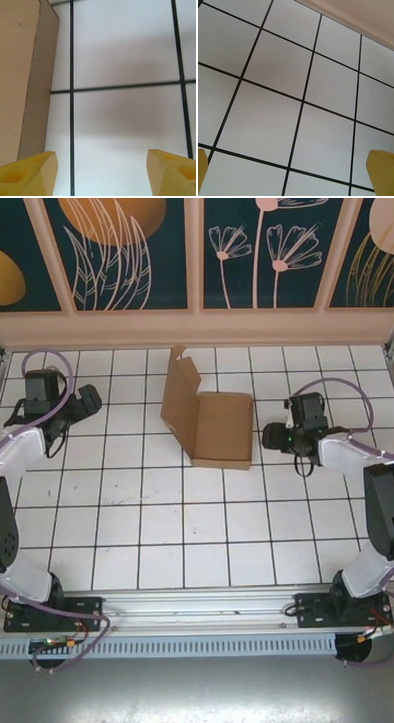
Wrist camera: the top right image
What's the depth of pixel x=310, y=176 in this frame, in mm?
Around 223 millimeters.
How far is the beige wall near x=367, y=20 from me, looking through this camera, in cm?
Around 36.6 centimeters.
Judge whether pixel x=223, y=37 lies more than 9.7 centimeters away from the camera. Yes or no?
Yes.
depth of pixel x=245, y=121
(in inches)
Around 8.4 inches.
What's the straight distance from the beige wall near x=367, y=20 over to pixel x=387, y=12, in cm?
Around 3.9 centimeters.
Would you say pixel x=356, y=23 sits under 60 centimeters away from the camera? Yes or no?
Yes.
